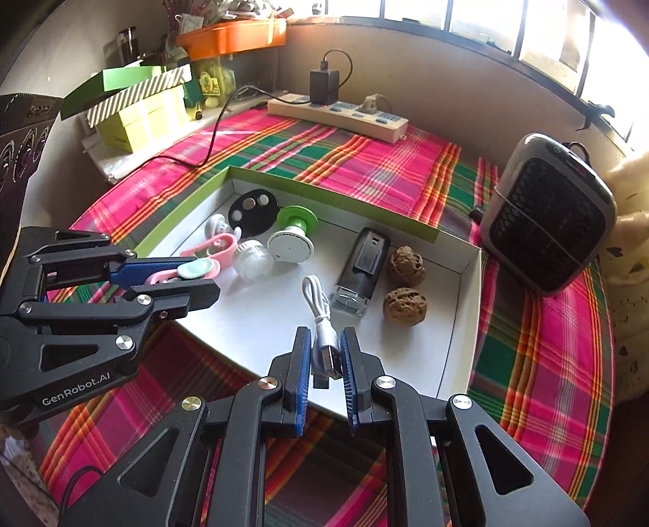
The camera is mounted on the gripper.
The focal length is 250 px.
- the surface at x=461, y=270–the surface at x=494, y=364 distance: 82 millimetres.
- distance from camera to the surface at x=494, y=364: 148 millimetres.
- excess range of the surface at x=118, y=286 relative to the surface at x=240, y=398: 106 millimetres.
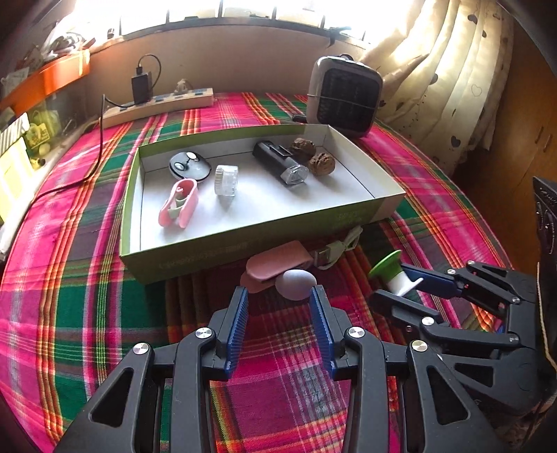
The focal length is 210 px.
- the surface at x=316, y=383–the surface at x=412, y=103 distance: 723 millimetres.
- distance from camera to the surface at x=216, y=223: 170 millimetres.
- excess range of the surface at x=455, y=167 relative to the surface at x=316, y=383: 554 millimetres.
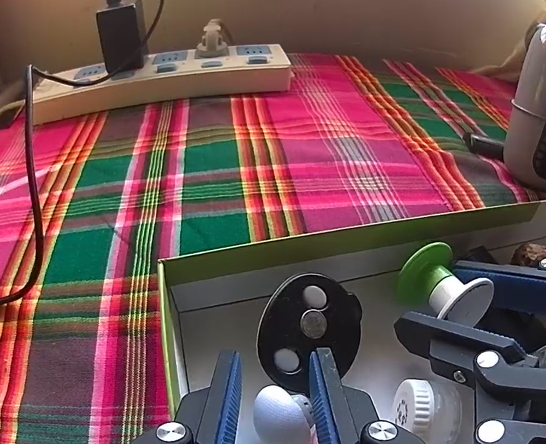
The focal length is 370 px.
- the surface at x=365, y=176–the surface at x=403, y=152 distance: 50 millimetres.
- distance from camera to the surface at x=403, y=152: 262 millimetres.
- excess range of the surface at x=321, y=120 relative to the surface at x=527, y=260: 127 millimetres.
